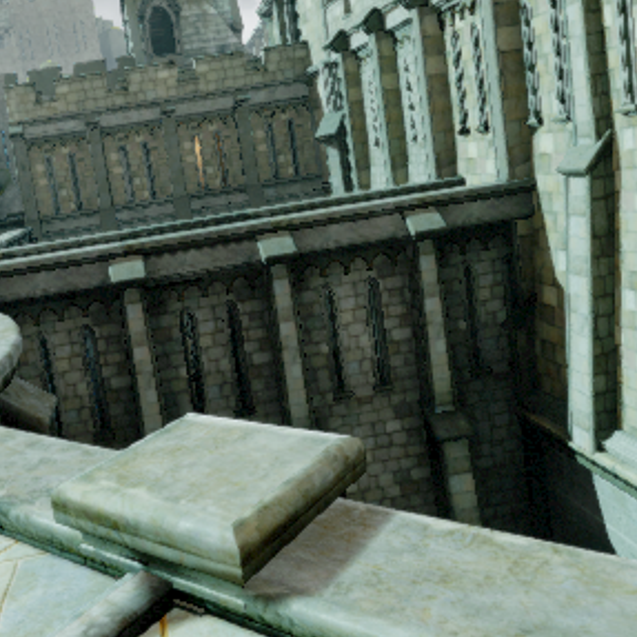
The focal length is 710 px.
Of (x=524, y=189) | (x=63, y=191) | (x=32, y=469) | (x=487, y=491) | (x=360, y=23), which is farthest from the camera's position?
(x=63, y=191)

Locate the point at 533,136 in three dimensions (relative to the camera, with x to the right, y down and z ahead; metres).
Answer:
(4.50, -4.04, 16.50)

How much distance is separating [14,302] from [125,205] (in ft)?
51.8

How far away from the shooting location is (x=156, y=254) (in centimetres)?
1480

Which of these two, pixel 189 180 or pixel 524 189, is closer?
pixel 524 189

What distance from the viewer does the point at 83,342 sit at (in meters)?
15.0

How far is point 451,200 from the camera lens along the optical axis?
1626 cm

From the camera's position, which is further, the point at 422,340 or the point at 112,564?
the point at 422,340

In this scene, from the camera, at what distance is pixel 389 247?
16374 mm

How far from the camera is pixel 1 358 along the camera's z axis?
6.21 metres

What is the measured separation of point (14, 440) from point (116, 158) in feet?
88.2

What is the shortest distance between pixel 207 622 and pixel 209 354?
524 inches

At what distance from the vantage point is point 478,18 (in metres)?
17.5

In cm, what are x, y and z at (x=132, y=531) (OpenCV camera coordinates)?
(-71, 79, 265)

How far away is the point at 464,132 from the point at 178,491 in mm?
17677

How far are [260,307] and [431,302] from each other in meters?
3.71

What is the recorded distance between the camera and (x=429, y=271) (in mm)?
16268

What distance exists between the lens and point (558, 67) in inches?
598

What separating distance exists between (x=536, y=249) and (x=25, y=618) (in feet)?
51.7

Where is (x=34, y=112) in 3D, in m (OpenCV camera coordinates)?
(-11.85, -8.65, 27.39)

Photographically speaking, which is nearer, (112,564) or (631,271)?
(112,564)

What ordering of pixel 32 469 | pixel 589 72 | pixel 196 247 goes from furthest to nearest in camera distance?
pixel 196 247, pixel 589 72, pixel 32 469

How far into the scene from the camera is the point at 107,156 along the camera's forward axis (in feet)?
94.5
